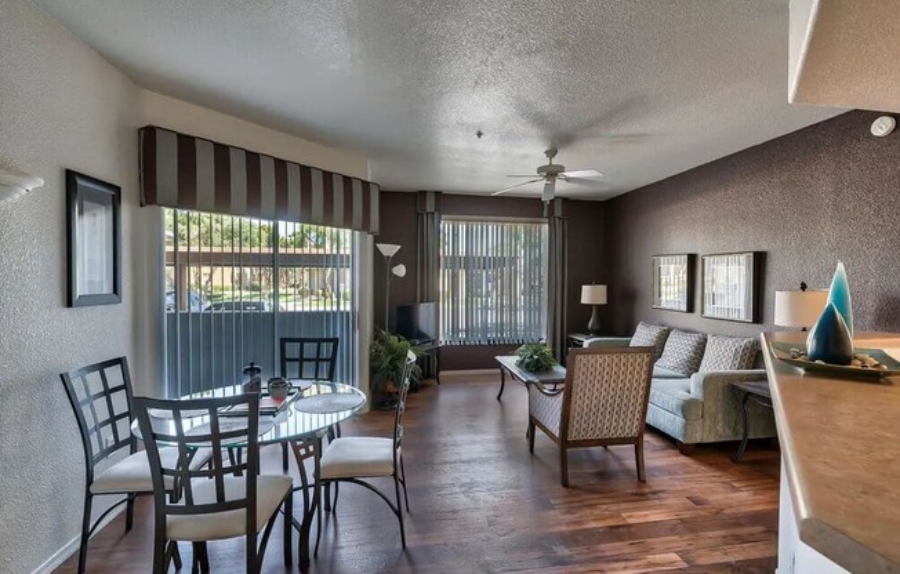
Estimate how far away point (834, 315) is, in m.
1.386
